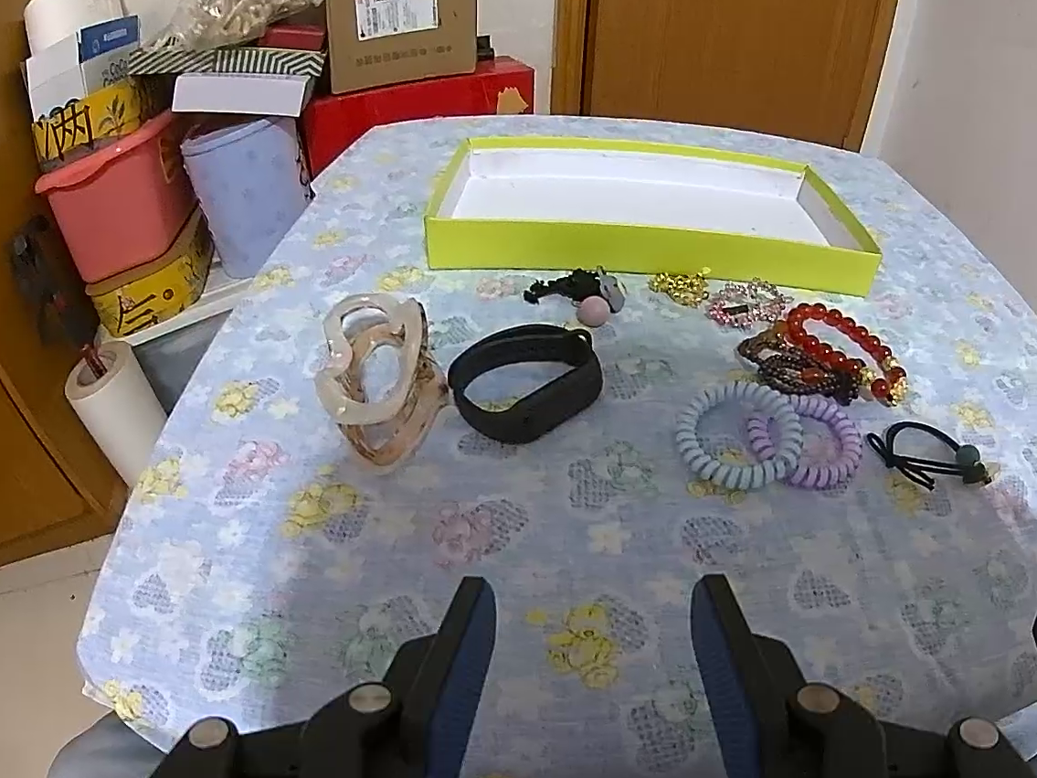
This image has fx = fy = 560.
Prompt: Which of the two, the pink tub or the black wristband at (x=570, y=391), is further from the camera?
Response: pink tub

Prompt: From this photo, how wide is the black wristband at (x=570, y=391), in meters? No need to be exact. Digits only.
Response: 0.06

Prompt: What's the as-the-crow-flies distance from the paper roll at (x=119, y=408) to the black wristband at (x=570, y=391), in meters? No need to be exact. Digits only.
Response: 0.79

